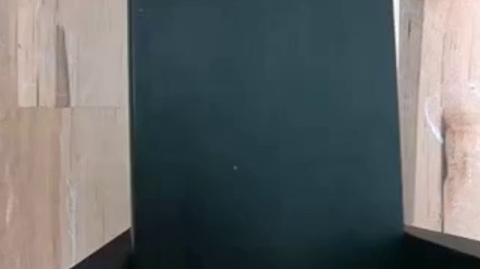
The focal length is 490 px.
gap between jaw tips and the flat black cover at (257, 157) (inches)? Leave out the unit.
1.3
